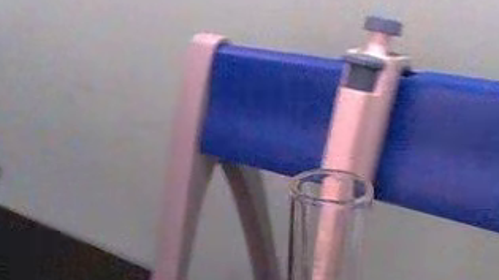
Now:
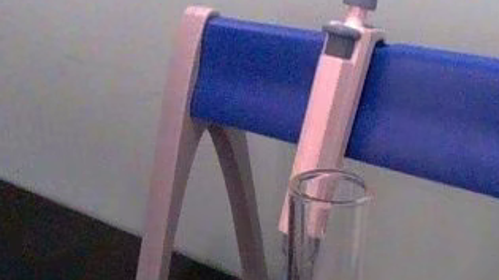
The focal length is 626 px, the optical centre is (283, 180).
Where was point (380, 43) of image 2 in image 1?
[407, 72]
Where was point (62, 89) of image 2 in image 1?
[70, 119]
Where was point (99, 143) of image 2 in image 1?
[108, 174]
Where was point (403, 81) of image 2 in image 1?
[433, 114]
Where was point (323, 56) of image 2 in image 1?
[343, 88]
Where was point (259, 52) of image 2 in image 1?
[273, 83]
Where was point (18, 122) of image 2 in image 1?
[26, 153]
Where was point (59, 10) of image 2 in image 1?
[65, 38]
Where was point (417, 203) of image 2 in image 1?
[447, 238]
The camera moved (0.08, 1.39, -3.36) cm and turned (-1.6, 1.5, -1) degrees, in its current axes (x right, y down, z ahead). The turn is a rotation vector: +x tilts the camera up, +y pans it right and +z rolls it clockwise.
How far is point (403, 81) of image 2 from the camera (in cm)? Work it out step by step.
Match in image 1: (433, 114)
Lens distortion: small
Without the rotation = (433, 114) rotated by (1.6, -1.5, 1) degrees = (418, 99)
Parallax in y = 99 - 81 = 18 px
Pixels from centre = 99 - 180 = -81 px
Depth = (focal length · move down - pixels from centre · move ahead) / parallax = (626 · 1.39 - (-81) · (-3.36)) / 18 = (870.14 - 272.16) / 18 = 597.98 / 18 = 33.2 cm
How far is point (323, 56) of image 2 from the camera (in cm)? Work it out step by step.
Match in image 1: (343, 88)
Lens distortion: small
Without the rotation = (343, 88) rotated by (1.6, -1.5, 1) degrees = (328, 71)
Parallax in y = 71 - 56 = 15 px
Pixels from centre = 71 - 180 = -109 px
Depth = (focal length · move down - pixels from centre · move ahead) / parallax = (626 · 1.39 - (-109) · (-3.36)) / 15 = (870.14 - 366.24) / 15 = 503.9 / 15 = 33.6 cm
